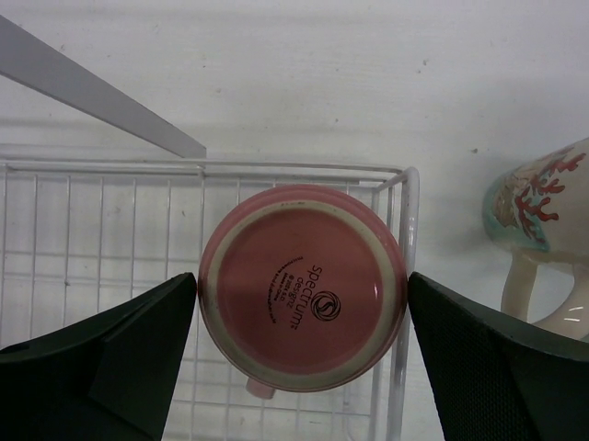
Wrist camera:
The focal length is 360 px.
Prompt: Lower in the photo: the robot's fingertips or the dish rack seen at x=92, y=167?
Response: The robot's fingertips.

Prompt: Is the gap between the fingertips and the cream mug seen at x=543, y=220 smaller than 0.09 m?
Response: No.

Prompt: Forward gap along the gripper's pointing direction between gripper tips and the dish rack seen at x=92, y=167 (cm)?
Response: 15.8 cm.

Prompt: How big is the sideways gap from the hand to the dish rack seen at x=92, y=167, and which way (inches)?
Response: Left by 7.2 in.

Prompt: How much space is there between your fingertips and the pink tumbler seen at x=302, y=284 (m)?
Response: 0.007 m.

